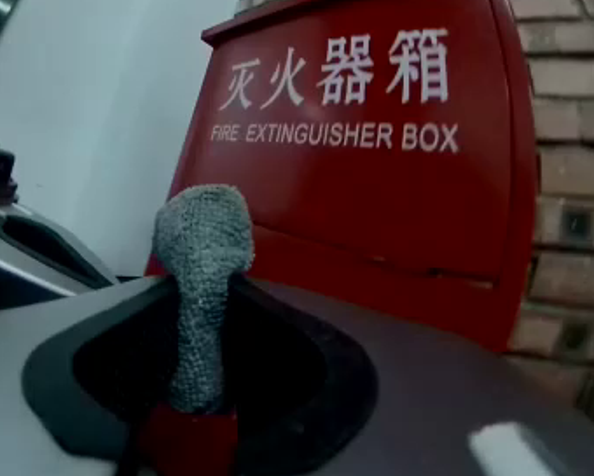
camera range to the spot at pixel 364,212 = 19.8 cm.
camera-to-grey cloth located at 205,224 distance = 10.0 cm.
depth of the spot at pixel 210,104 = 27.3 cm.
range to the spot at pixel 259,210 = 23.7 cm.
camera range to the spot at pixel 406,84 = 18.0 cm.
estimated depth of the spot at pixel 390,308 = 18.9 cm.
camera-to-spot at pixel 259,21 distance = 23.5 cm.
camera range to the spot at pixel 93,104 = 41.7 cm.
